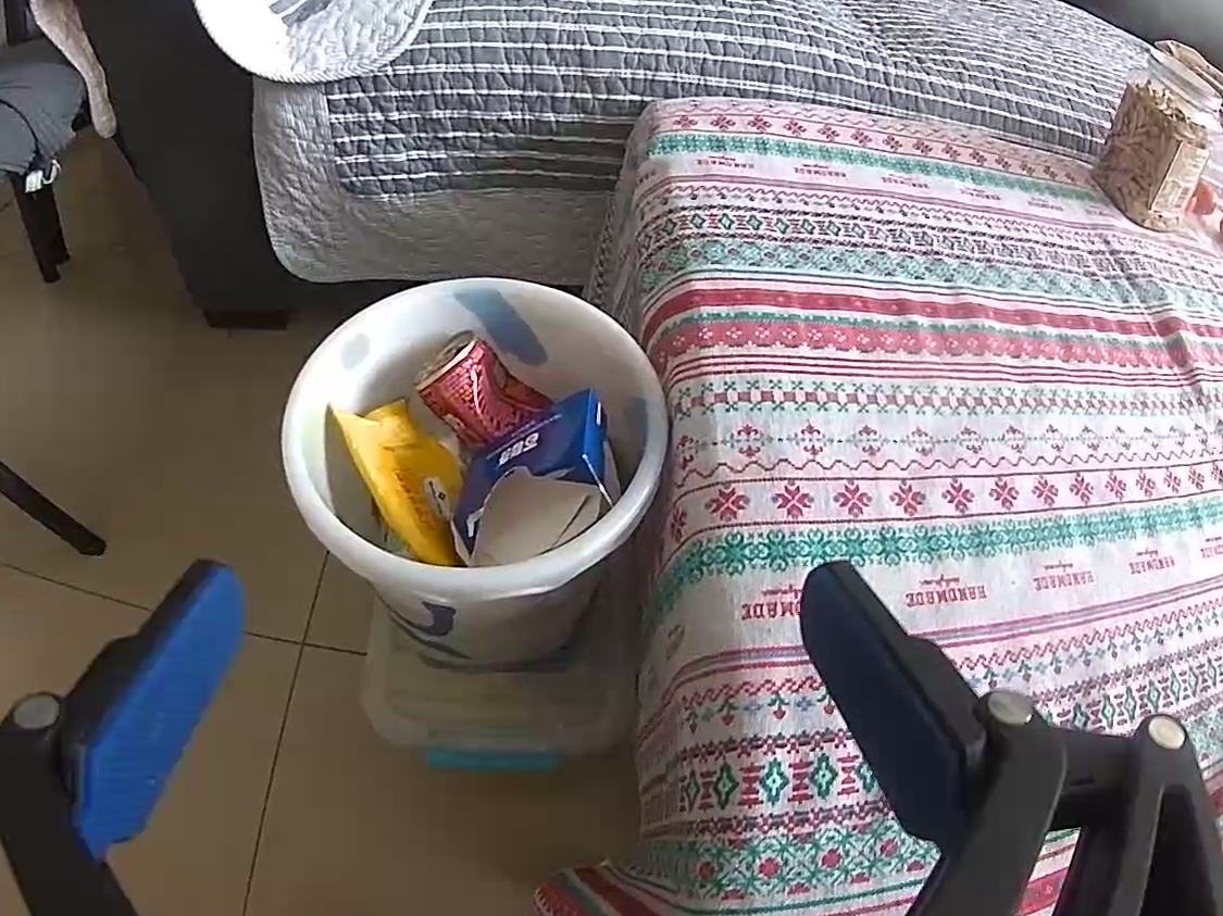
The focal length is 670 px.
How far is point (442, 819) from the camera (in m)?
0.440
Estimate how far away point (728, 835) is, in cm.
17.6
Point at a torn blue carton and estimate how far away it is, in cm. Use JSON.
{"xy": [537, 479], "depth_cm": 31.4}
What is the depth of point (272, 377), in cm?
76.1
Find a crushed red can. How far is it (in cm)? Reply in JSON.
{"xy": [472, 380], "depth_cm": 36.0}
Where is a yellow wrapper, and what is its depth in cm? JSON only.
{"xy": [401, 485], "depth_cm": 34.5}
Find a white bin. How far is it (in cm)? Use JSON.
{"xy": [477, 458], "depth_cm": 36.2}
